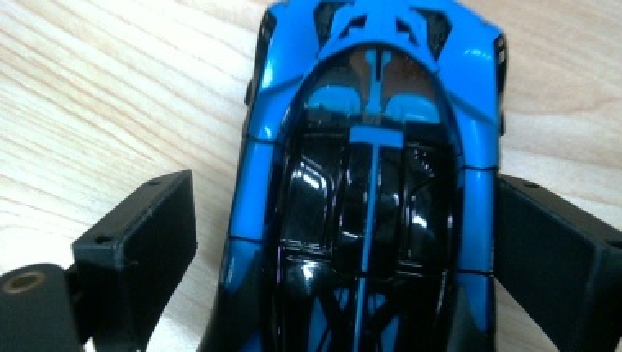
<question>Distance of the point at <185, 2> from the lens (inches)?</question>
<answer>That's 5.1 in.</answer>
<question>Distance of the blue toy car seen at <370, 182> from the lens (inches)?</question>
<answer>That's 2.9 in.</answer>
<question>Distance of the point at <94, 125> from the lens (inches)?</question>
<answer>That's 4.6 in.</answer>
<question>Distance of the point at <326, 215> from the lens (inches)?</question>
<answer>That's 2.8 in.</answer>
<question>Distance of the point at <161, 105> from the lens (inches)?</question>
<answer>That's 4.7 in.</answer>
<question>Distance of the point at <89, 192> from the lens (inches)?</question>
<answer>That's 4.4 in.</answer>
